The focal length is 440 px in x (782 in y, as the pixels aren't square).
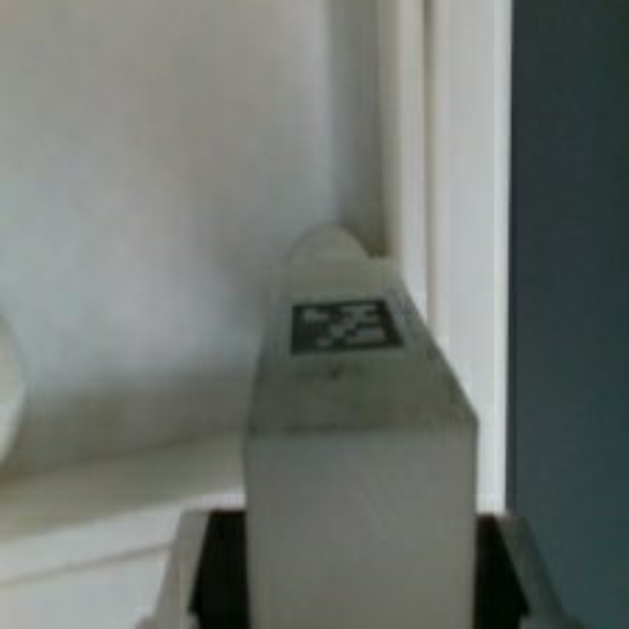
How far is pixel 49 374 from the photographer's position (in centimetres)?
14.4

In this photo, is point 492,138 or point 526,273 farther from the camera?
point 526,273

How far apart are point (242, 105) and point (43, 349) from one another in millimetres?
78

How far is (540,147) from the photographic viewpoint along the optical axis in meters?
0.15

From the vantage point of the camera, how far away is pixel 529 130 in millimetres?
147

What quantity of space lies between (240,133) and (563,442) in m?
0.13

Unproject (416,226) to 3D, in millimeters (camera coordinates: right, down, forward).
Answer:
(27, -13, 121)

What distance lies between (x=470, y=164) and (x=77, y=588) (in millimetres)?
129

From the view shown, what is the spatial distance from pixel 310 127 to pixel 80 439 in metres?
0.10

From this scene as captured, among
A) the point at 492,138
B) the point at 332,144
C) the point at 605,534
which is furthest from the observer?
the point at 605,534

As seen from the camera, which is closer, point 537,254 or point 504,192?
point 504,192

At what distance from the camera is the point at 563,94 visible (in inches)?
5.77

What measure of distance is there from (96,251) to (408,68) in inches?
3.91

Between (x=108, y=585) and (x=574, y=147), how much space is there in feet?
0.54

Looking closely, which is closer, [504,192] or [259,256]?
[504,192]

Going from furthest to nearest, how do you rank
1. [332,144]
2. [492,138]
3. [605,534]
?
1. [605,534]
2. [332,144]
3. [492,138]

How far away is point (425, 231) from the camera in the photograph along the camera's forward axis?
12.1 cm

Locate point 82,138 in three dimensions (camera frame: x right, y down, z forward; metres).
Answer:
(-0.072, -0.029, 0.135)

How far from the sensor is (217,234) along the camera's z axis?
5.58 inches

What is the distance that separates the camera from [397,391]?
2.53 inches

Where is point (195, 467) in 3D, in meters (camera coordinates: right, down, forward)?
(-0.038, 0.027, 0.137)

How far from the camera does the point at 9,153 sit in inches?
5.27

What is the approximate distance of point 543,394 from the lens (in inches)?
6.29
